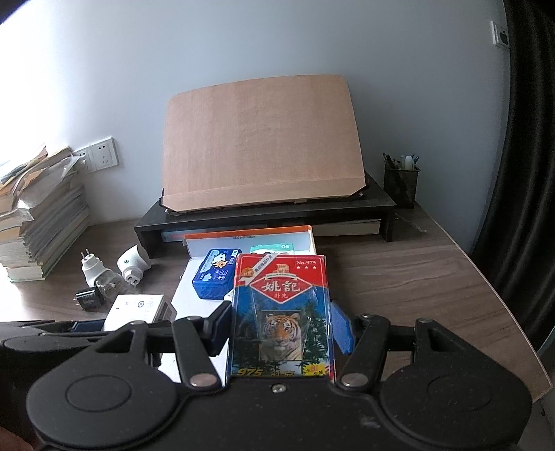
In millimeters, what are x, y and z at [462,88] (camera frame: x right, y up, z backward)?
(483, 409, -466)

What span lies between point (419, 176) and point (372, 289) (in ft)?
1.378

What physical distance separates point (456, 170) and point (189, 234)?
0.710m

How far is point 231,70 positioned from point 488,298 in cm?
66.8

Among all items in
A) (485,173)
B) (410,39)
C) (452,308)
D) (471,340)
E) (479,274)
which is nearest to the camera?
(471,340)

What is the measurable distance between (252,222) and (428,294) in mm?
314

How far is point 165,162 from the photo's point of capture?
18.61 inches

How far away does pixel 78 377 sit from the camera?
4.5cm

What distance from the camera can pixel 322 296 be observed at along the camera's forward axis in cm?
13.8

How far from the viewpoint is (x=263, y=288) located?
0.141 meters

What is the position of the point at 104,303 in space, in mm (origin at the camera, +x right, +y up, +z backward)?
(-311, -108, -376)

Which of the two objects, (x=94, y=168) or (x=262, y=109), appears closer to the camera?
(x=262, y=109)

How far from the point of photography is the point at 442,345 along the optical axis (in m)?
0.073

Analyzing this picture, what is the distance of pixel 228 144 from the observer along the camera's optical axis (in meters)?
0.465

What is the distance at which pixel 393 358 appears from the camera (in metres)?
0.262

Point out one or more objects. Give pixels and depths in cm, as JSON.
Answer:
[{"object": "pen cup", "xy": [401, 184], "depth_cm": 53.9}, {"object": "white adapter box", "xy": [137, 311], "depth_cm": 18.3}]

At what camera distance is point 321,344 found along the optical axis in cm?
11.9

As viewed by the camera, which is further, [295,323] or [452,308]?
[452,308]
